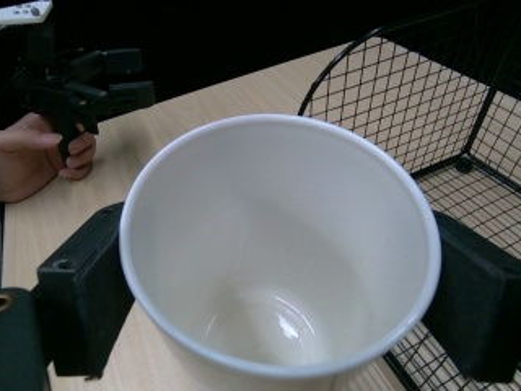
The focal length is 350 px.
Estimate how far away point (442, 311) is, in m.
0.075
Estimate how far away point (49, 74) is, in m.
0.330
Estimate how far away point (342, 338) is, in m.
0.109
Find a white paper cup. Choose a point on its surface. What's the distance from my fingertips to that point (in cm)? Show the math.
Where the fingertips would meet: at (260, 222), depth ≈ 11.2 cm
White paper cup: at (279, 251), depth ≈ 12.6 cm
Ahead = object depth - fingertip depth = 12.6 - 11.2 = 1.4 cm
Right of the fingertips ≈ 0.8 cm
Down from the fingertips ≈ 1.1 cm
Total distance = √(ahead² + right² + down²) = √(1.4² + 0.8² + 1.1²) = 2.0 cm
